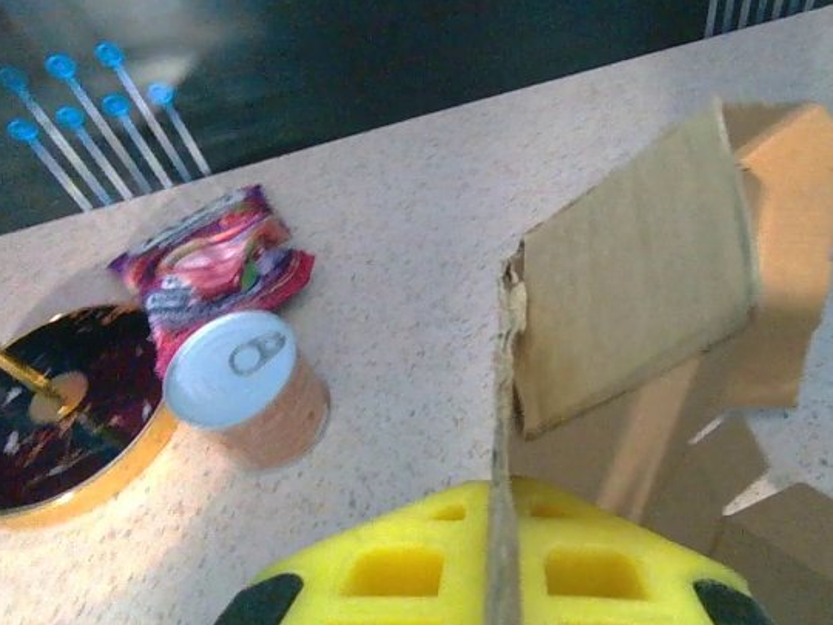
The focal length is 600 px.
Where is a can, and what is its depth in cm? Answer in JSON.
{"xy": [242, 383], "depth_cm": 32.5}
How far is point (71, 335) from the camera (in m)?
0.417
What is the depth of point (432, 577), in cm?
7.1
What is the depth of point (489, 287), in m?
0.426
